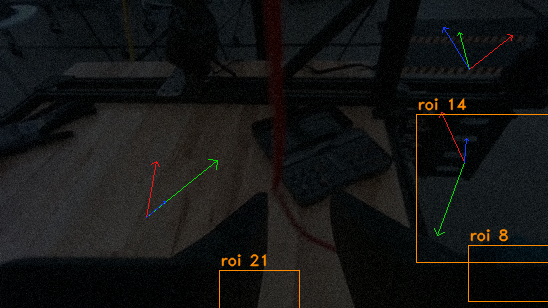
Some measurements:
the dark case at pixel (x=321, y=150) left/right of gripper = right
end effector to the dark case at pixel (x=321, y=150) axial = 307 mm
